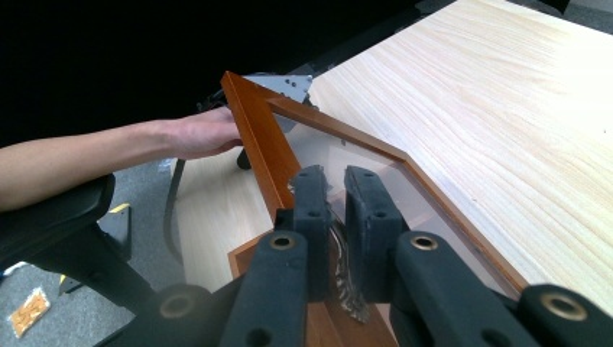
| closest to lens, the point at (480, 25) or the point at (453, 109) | point at (453, 109) |
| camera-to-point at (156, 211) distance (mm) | 1484 |
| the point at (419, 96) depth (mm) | 432 |
